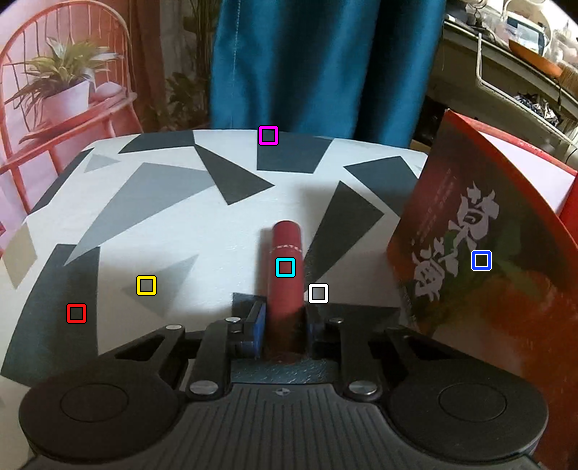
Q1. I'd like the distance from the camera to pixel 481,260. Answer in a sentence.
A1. Seen from the camera, pixel 481,260 lies at a depth of 4 inches.

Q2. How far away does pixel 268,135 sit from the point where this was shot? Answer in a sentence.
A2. Looking through the camera, pixel 268,135 is about 14 inches away.

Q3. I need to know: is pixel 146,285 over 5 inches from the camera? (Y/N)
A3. Y.

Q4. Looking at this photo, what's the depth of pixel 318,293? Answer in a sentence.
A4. The image puts pixel 318,293 at a depth of 7 inches.

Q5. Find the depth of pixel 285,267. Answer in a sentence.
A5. The distance from the camera to pixel 285,267 comes out to 6 inches.

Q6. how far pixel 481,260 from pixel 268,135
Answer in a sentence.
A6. The distance of pixel 481,260 from pixel 268,135 is about 12 inches.

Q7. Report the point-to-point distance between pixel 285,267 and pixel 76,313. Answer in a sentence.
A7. Pixel 76,313 lies at a distance from pixel 285,267 of about 6 inches.

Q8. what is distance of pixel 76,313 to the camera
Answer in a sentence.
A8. In this image, the depth of pixel 76,313 is roughly 6 inches.

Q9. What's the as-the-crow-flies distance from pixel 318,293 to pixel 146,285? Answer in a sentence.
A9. A straight line from pixel 318,293 to pixel 146,285 would be 5 inches long.

